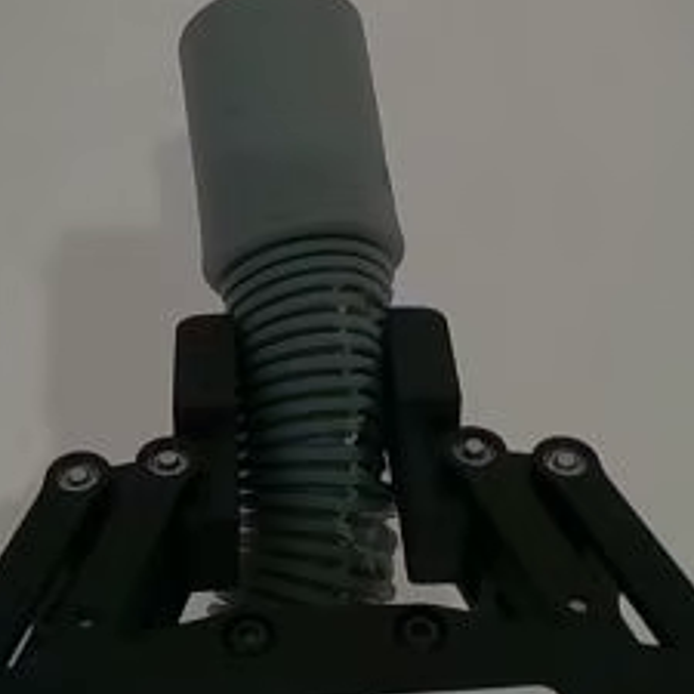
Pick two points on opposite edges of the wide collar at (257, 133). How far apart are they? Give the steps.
Real size ≈ 2.7 cm
Endpoints: (191, 142), (378, 118)
Size in pixels = √((378 − 191)² + (142 − 118)²) = 189 px
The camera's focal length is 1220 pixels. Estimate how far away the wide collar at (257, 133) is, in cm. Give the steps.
Distance = focal length × real size ÷ size in pixels = 1220 × 2.7 ÷ 189 = 17.4 cm
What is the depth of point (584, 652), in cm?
11.4
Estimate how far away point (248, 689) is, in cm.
11.1
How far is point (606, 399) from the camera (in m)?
0.27
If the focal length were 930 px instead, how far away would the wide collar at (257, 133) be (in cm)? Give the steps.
Distance = focal length × real size ÷ size in pixels = 930 × 2.7 ÷ 189 = 13.3 cm
